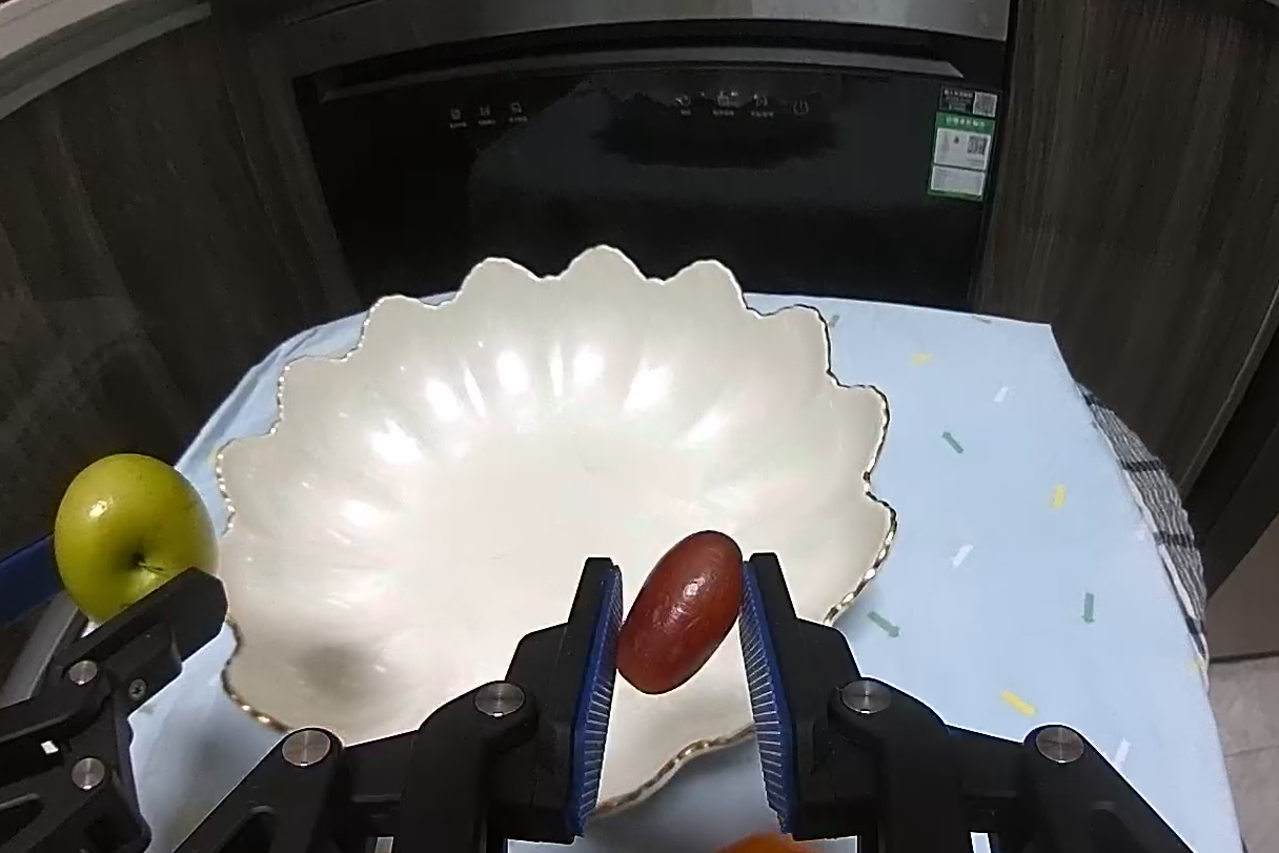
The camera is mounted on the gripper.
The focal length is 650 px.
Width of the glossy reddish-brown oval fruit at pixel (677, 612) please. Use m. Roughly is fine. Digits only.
0.02
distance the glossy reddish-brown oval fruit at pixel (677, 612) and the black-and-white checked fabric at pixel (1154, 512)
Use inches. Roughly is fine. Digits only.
11
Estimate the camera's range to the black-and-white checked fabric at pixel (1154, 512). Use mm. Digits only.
266
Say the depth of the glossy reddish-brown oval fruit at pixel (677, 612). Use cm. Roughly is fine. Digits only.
11
